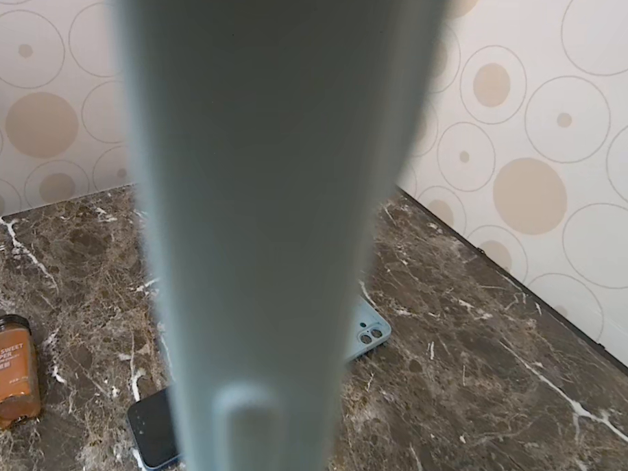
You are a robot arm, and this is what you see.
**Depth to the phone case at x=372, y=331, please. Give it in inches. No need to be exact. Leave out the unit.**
23

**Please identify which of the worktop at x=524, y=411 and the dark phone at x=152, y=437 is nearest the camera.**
dark phone

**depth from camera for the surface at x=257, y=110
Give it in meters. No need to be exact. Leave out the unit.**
0.03

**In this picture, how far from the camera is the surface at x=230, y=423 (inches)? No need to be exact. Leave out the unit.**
2

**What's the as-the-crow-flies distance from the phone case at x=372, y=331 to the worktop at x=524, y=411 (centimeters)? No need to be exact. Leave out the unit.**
18

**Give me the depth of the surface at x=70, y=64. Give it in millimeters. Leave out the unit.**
645

